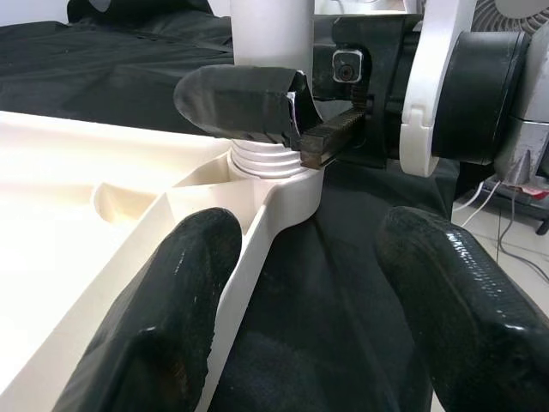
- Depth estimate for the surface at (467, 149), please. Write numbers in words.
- One hundred twenty-two millimetres.
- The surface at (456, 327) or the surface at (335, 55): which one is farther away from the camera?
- The surface at (335, 55).
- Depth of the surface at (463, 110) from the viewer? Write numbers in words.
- One hundred fifteen millimetres.
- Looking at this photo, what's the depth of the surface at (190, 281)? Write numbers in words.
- Sixty-six millimetres.
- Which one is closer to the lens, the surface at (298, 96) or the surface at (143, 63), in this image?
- The surface at (298, 96).
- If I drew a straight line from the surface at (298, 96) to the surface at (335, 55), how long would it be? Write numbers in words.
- Thirty-one millimetres.
